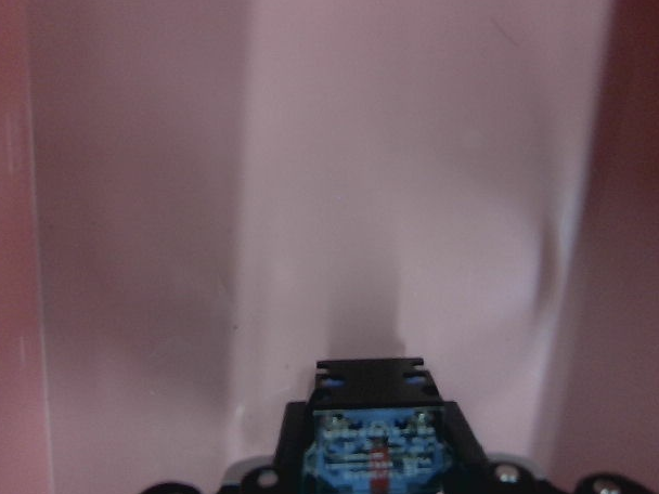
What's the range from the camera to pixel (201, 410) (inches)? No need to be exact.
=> Around 6 inches.
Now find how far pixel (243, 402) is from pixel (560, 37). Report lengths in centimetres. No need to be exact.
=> Around 14 centimetres.
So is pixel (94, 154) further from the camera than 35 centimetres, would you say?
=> No.
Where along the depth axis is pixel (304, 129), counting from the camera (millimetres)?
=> Around 140 millimetres.
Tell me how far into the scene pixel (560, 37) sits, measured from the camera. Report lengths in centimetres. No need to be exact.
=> Around 14 centimetres.
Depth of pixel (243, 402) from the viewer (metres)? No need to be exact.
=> Around 0.16 metres.
